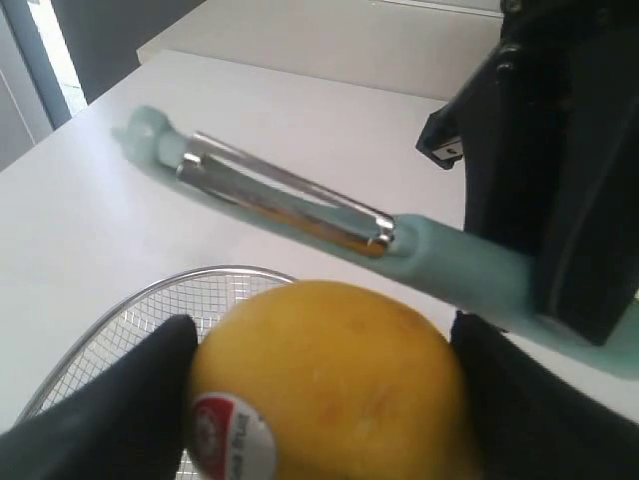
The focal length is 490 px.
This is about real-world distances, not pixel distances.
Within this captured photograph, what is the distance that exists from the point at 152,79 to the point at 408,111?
369 millimetres

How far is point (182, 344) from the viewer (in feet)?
0.32

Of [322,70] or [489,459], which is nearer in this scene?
[489,459]

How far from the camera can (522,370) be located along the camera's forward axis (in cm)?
8.1

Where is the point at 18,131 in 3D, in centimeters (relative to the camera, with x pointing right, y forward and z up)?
(-62.4, 103.6, 18.0)

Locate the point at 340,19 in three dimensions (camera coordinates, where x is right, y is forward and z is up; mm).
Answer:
(40, 852, 341)

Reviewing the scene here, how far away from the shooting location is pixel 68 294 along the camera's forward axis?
424 mm

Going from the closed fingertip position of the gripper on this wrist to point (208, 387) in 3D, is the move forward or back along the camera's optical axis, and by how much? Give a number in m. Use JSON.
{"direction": "back", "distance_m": 0.032}

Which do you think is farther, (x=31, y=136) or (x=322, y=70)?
(x=31, y=136)

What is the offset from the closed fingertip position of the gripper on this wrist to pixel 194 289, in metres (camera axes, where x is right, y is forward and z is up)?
(-0.095, 0.252, -0.022)

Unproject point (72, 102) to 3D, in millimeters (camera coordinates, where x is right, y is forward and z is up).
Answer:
(-563, 1140, 265)

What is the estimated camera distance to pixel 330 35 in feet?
2.64

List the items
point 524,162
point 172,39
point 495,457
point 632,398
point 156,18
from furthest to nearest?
1. point 156,18
2. point 172,39
3. point 632,398
4. point 524,162
5. point 495,457

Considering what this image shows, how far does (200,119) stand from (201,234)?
211 millimetres

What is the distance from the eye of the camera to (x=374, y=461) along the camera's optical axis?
6.3 centimetres

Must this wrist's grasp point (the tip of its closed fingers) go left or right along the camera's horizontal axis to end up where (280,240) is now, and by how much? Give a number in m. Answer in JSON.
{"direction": "left", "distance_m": 0.038}

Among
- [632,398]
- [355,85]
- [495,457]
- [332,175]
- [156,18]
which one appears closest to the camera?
[495,457]

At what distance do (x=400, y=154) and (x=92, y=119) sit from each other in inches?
15.42

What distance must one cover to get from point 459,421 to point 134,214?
0.46 m

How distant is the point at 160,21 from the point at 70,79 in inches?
10.08

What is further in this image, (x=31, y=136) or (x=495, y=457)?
(x=31, y=136)

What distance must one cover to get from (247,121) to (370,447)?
585 millimetres

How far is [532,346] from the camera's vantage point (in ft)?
1.28

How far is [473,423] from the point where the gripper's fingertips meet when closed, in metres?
0.04

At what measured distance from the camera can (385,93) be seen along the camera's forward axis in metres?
0.67

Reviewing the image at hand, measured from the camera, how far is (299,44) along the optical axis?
0.79 m

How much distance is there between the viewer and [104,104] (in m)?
0.66
